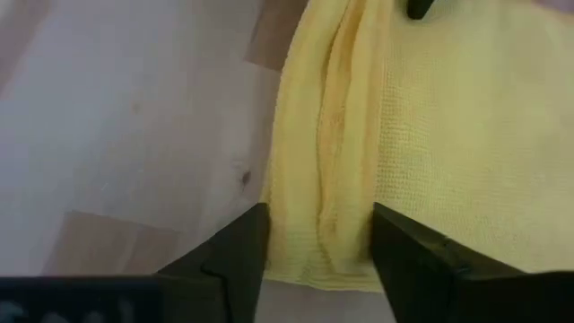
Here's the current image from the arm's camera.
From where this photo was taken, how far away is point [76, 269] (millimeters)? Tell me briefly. From the viewpoint of this photo, point [76, 269] is 91 mm away.
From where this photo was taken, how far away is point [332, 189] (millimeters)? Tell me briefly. From the viewpoint of this photo, point [332, 189] is 105 mm away.
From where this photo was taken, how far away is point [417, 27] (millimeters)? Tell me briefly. From the viewpoint of this photo, point [417, 27] is 136 mm away.
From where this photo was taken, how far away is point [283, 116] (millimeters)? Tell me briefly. From the viewpoint of this photo, point [283, 116] is 110 mm away.
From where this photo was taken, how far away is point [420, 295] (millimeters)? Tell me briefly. From the viewpoint of this photo, point [420, 295] is 70 mm away.
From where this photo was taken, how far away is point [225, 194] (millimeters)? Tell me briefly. From the viewpoint of this photo, point [225, 194] is 107 mm away.
